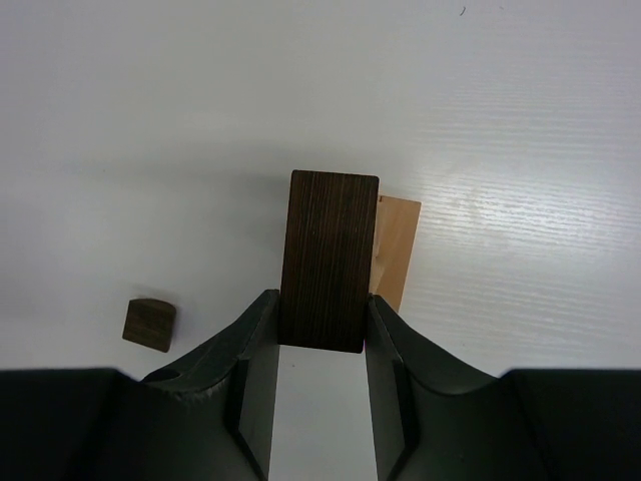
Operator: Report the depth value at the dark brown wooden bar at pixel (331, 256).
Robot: Somewhere near 13.2 cm.
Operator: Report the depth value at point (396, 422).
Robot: Somewhere near 7.8 cm.
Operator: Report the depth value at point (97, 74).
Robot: Somewhere near 27.9 cm.
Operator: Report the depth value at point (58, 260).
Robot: Somewhere near 29.9 cm.
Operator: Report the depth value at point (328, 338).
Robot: Somewhere near 13.3 cm.
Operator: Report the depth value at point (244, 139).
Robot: Somewhere near 26.7 cm.
